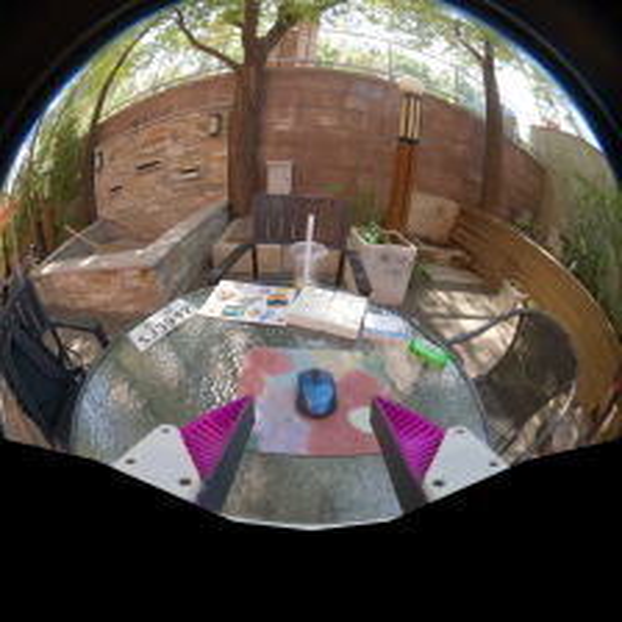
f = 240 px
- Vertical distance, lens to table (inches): 13.0
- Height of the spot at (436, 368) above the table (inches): 0.0
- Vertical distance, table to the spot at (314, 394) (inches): 1.2
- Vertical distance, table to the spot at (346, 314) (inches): 1.0
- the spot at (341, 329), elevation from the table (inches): 0.7
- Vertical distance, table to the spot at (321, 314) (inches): 1.0
